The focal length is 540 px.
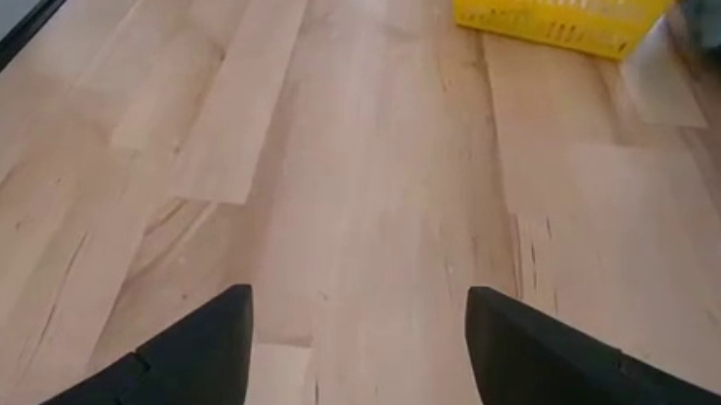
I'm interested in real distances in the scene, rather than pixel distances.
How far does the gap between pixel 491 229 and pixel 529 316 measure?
193 mm

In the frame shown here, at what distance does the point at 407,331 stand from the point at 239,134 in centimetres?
15.7

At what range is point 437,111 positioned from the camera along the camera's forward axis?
13.61 inches

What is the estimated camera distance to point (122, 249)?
10.00 inches

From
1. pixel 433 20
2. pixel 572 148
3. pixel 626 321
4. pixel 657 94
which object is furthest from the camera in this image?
pixel 433 20

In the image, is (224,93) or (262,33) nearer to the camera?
(224,93)

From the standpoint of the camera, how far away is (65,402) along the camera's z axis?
57 millimetres

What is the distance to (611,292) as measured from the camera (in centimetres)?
25.9

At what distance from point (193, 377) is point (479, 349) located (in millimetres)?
55

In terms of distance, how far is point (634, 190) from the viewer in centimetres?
30.8

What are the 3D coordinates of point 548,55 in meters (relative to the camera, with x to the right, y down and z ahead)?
(0.135, -0.106, 0.399)

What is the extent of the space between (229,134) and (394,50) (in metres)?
0.143

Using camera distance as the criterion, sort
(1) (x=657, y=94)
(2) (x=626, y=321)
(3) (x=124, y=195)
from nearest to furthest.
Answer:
(2) (x=626, y=321)
(3) (x=124, y=195)
(1) (x=657, y=94)

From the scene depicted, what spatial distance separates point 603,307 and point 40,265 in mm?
266

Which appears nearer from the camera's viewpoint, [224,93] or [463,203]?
[463,203]

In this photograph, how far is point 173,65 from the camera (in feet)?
1.187

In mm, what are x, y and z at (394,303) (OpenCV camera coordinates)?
(15, 46, 245)

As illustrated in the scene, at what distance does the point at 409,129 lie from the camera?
331mm

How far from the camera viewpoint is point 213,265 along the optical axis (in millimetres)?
251

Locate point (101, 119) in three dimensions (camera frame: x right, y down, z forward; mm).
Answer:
(-161, -52, 319)

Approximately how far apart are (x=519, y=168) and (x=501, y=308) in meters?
0.231

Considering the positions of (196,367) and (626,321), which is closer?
(196,367)

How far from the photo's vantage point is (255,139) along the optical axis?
12.43 inches
